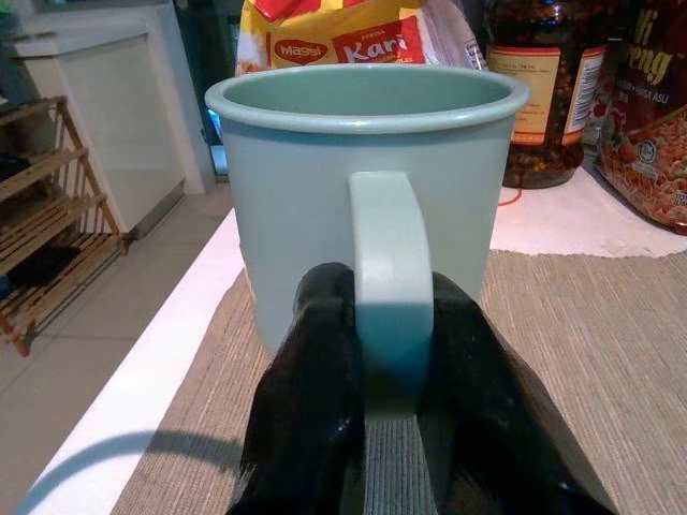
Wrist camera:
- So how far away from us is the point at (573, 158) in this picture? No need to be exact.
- 234 mm
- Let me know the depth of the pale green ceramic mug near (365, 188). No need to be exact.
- 86 mm
